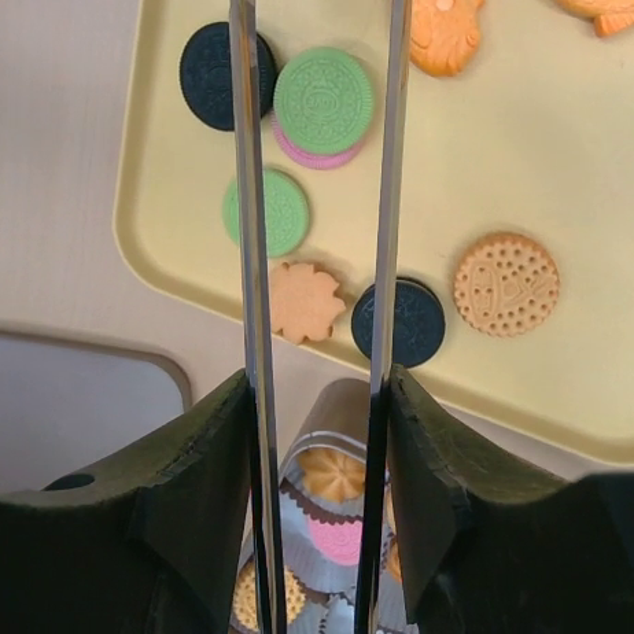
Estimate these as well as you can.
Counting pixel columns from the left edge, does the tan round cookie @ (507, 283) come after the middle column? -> yes
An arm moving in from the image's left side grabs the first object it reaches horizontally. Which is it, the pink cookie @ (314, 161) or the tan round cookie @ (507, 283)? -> the pink cookie
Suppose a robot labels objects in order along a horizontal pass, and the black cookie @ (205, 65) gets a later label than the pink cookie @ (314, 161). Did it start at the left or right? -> right
